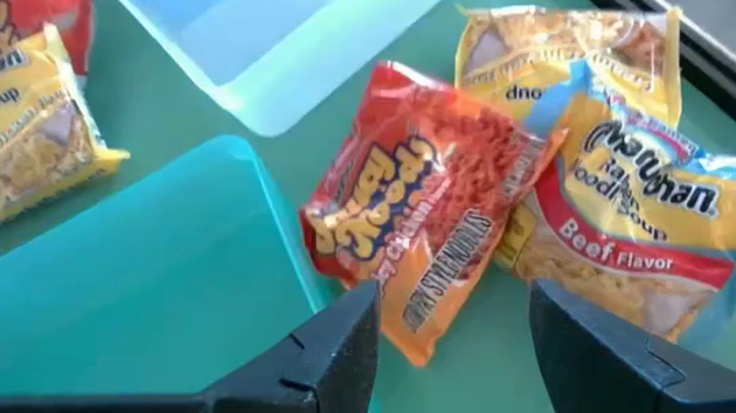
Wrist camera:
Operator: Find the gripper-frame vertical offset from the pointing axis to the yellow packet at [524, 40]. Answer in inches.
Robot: 2.7 in up
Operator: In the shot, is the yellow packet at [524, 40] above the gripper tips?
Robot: yes
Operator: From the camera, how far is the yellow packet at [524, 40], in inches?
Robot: 11.1 in
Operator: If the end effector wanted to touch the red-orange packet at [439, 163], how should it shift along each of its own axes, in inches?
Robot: 0.0 in left, then 0.3 in up, then 5.3 in forward
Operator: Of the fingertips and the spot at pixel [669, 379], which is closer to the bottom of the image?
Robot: the spot at pixel [669, 379]
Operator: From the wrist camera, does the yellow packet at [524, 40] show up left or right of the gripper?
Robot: right
